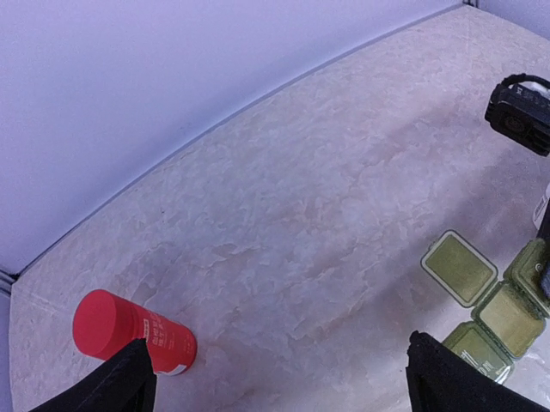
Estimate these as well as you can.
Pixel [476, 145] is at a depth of 11.0 inches.
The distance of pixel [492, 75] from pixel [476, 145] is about 6.2 inches.
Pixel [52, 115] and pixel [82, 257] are 8.3 inches apart.
